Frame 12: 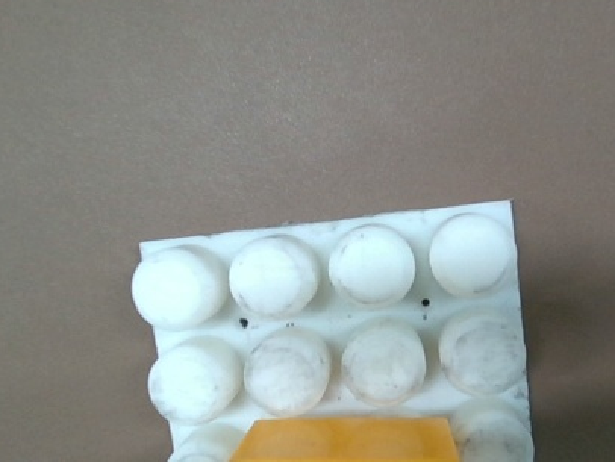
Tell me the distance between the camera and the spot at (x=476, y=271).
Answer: 174 mm.
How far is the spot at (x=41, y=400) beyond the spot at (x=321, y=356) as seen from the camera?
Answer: 38 mm.
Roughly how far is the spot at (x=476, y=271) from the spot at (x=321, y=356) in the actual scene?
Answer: 55 mm.
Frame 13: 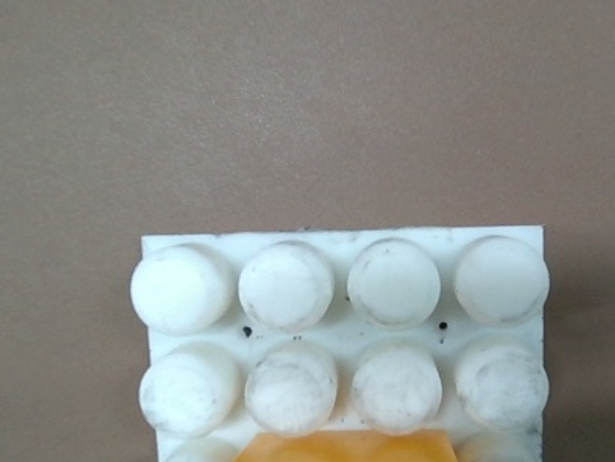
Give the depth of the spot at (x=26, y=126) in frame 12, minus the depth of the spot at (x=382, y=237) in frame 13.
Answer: 40 mm.
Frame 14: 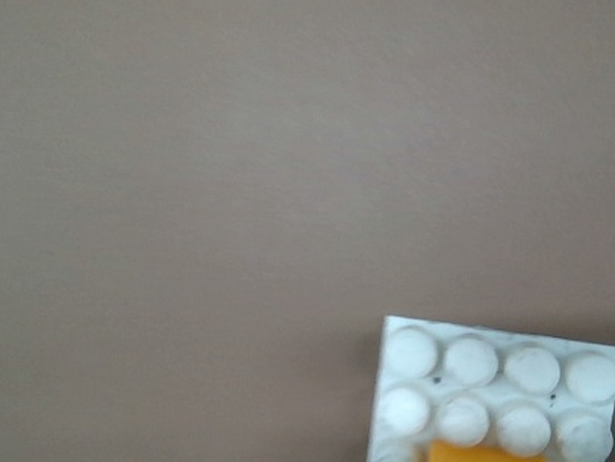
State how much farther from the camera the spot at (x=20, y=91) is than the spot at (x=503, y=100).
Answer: 63 mm.
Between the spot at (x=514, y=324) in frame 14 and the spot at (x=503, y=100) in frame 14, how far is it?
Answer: 121 mm.
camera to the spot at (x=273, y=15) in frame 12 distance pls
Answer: 203 mm.
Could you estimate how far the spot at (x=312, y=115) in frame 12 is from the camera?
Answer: 202 mm.
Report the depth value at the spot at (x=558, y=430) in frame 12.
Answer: 193 mm.
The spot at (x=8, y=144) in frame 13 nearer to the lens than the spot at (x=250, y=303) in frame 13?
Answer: No.
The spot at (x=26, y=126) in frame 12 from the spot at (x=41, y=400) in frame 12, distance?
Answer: 98 mm.
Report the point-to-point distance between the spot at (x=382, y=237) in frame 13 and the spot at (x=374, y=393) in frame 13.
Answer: 47 mm.
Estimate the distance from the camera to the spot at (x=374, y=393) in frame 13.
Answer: 162 mm.
